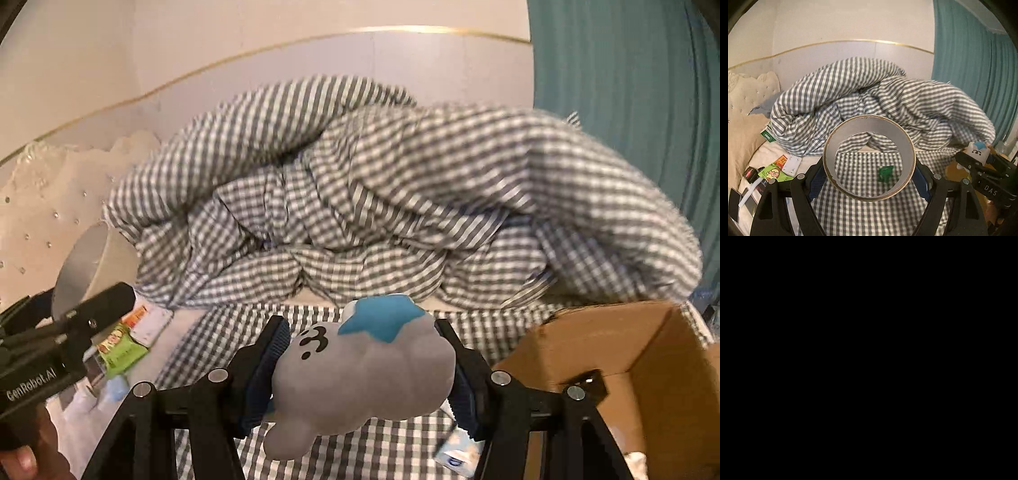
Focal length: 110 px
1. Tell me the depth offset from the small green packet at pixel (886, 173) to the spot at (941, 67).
The gap is 76.0 cm.
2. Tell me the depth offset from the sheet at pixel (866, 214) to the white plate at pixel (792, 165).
The gap is 10.4 cm.
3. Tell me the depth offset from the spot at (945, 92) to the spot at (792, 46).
The gap is 49.5 cm.
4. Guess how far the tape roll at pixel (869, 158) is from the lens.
Approximately 45.3 cm.
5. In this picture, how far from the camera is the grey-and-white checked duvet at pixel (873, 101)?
It's roughly 45.6 cm from the lens.
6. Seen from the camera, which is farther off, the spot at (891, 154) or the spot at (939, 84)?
I'd go with the spot at (891, 154).
